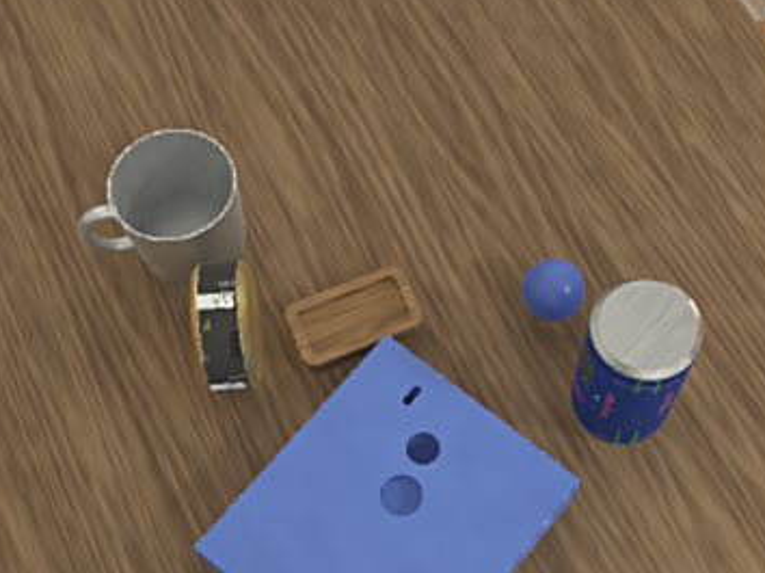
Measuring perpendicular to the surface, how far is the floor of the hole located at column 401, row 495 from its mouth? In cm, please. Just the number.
1
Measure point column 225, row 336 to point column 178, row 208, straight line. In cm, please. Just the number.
16
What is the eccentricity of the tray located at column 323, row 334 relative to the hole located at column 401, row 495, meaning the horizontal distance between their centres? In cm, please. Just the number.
14
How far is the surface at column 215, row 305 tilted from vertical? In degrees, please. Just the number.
83
